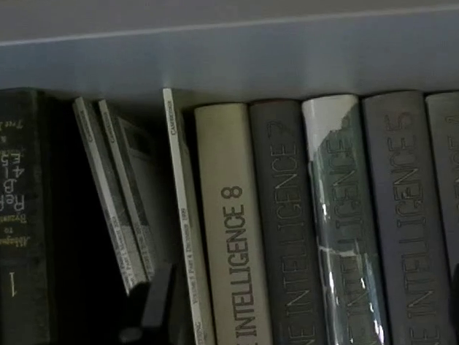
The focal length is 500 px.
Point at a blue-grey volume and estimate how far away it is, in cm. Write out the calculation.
Position in the image: (425, 343)
Edges: (383, 252), (444, 244)
Size in the image = sqrt((444 - 383)^2 + (252 - 244)^2) = 62 px
True size ≈ 4.1 cm
Depth = focal length * true size / size in the image = 500 * 4.1 / 62 = 33.1 cm
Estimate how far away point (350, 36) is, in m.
0.267
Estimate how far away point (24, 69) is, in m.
0.296
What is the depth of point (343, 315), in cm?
35.4
